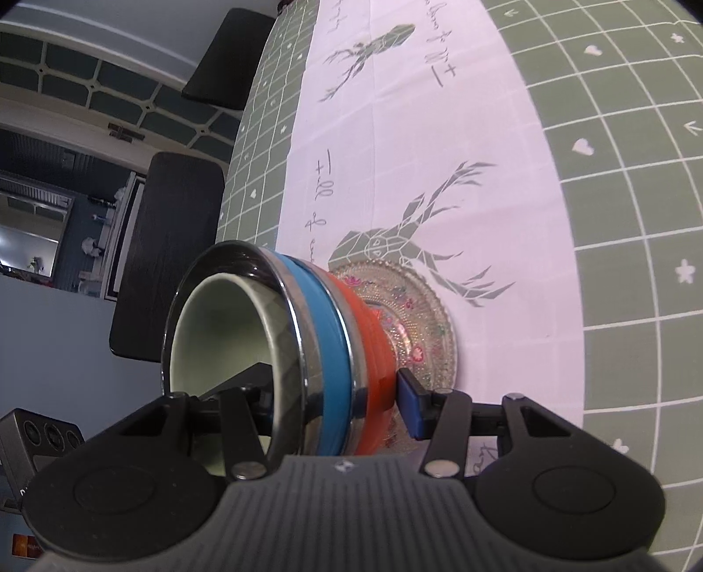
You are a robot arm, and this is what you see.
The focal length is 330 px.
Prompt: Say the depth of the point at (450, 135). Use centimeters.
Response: Estimated at 23.3 cm.

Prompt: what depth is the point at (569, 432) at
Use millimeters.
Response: It's about 63 mm away.

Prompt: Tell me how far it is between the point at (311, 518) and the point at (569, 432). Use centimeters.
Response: Best guess: 6.3 cm.

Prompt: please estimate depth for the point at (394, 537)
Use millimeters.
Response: Estimated at 40 mm.

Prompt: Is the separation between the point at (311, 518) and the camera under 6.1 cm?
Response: Yes.

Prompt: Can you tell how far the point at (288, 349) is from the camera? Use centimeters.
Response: The camera is 10.7 cm from the point at (288, 349).

